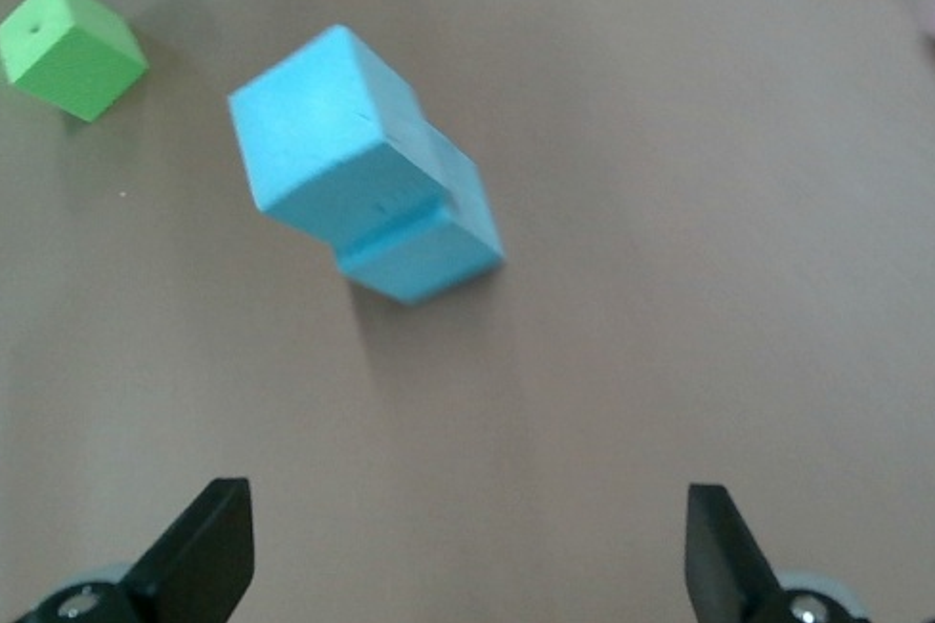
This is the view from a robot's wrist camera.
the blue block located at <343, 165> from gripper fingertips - 15.4 cm.
